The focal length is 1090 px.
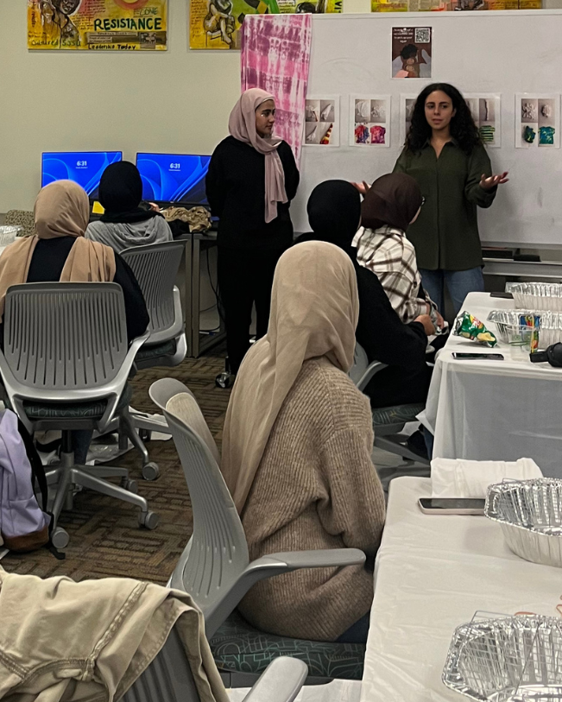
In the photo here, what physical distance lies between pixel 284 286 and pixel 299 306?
7cm

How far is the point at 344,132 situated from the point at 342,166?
0.57 ft

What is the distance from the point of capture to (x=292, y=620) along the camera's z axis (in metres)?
2.04

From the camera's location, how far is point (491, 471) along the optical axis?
6.99ft

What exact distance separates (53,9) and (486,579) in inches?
254

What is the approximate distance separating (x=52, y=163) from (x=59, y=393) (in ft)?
13.0

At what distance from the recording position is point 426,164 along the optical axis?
5451mm

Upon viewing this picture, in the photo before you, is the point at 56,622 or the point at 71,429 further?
the point at 71,429

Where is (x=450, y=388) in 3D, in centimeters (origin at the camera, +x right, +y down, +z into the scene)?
(52, 11, 330)

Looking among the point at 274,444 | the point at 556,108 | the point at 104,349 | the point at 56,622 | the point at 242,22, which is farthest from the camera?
the point at 242,22

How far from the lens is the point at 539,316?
3505 mm

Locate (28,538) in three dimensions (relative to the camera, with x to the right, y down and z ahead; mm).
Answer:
(-834, 619, 3599)

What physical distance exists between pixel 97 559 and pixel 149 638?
8.12 feet

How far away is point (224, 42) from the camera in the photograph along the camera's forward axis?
22.9 feet

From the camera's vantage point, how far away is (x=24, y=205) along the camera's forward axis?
761cm

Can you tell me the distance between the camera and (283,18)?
5855mm

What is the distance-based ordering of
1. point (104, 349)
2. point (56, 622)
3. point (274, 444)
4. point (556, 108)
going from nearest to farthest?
1. point (56, 622)
2. point (274, 444)
3. point (104, 349)
4. point (556, 108)

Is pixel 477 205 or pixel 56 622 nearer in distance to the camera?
pixel 56 622

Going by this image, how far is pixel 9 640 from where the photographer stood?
1.18m

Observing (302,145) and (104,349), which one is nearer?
(104,349)

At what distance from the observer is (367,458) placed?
2.02 metres

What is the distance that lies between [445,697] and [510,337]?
2327 millimetres

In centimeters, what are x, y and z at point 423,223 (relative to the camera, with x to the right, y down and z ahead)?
(71, -63, 539)
